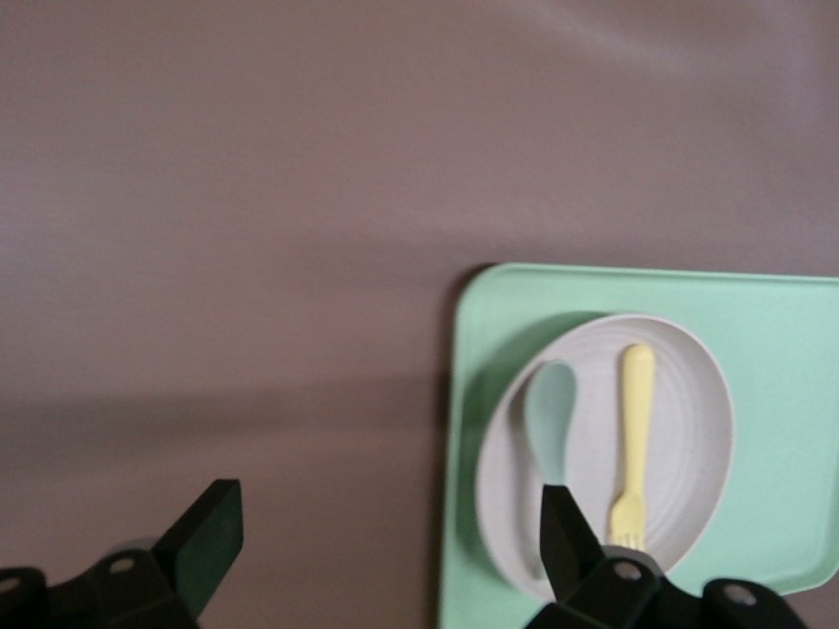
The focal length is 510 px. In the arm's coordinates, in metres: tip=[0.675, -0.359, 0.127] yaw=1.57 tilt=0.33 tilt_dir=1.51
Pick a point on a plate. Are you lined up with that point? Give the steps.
Plate: pixel (691, 422)
Spot straight below the gripper: (331, 408)
Gap right in the image ≈ 0.254 m
Gap up in the image ≈ -0.037 m
Image right, in the arm's axes = (cos(yaw), sin(yaw)) = (cos(1.57), sin(1.57)) = (0.001, 1.000)
Image up, in the arm's axes = (-sin(yaw), cos(yaw)) = (-1.000, 0.001)
Move = gap right × image right + gap up × image up = 0.254 × (0.001, 1.000) + (-0.037) × (-1.000, 0.001) = (0.037, 0.254) m
Goal = tip + move = (0.675, -0.359) + (0.037, 0.254) = (0.712, -0.105) m
Length of the move = √(0.037² + 0.254²) = 0.257 m
Lined up (within 0.02 m)? 0.257 ≥ 0.02, so no
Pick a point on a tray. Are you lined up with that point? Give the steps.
Tray: pixel (770, 330)
Spot straight below the gripper: (331, 408)
Gap right in the image ≈ 0.340 m
Gap up in the image ≈ 0.023 m
Image right, in the arm's axes = (cos(yaw), sin(yaw)) = (cos(1.57), sin(1.57)) = (0.001, 1.000)
Image up, in the arm's axes = (-sin(yaw), cos(yaw)) = (-1.000, 0.001)
Move = gap right × image right + gap up × image up = 0.340 × (0.001, 1.000) + 0.023 × (-1.000, 0.001) = (-0.023, 0.340) m
Goal = tip + move = (0.675, -0.359) + (-0.023, 0.340) = (0.652, -0.019) m
Length of the move = √((-0.023)² + 0.340²) = 0.341 m
Lined up (within 0.02 m)? 0.341 ≥ 0.02, so no
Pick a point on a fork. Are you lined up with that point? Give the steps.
Fork: pixel (627, 518)
Spot straight below the gripper: (331, 408)
Gap right in the image ≈ 0.196 m
Gap up in the image ≈ -0.096 m
Image right, in the arm's axes = (cos(yaw), sin(yaw)) = (cos(1.57), sin(1.57)) = (0.001, 1.000)
Image up, in the arm's axes = (-sin(yaw), cos(yaw)) = (-1.000, 0.001)
Move = gap right × image right + gap up × image up = 0.196 × (0.001, 1.000) + (-0.096) × (-1.000, 0.001) = (0.096, 0.196) m
Goal = tip + move = (0.675, -0.359) + (0.096, 0.196) = (0.771, -0.163) m
Length of the move = √(0.096² + 0.196²) = 0.218 m
Lined up (within 0.02 m)? 0.218 ≥ 0.02, so no
